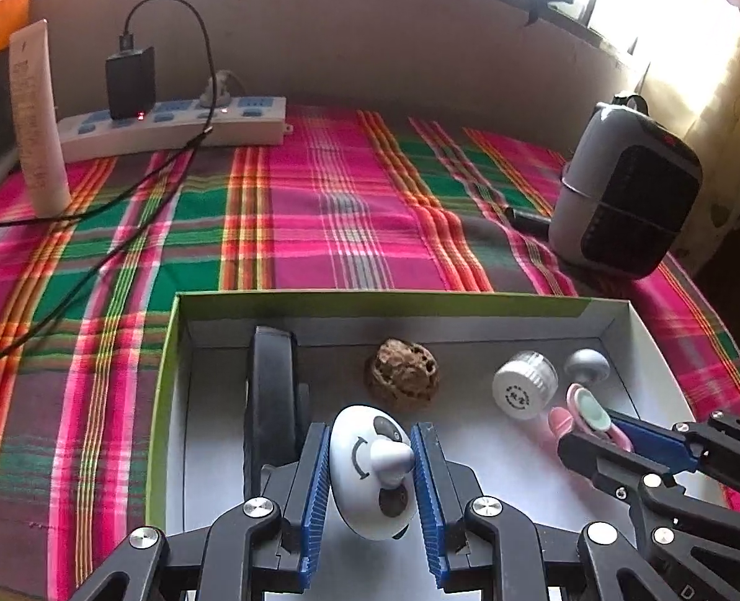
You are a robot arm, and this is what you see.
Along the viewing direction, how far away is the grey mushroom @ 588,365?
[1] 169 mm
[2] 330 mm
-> [1]
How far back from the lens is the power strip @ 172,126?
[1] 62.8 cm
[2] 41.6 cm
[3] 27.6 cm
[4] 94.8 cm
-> [3]
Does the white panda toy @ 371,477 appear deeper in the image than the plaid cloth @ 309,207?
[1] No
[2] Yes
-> [1]
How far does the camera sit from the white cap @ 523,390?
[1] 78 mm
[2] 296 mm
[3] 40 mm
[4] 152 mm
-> [4]
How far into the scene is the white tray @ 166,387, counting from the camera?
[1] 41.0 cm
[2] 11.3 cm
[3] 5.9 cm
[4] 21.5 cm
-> [2]
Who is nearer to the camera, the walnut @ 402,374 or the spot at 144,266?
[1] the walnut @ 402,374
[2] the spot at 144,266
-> [1]
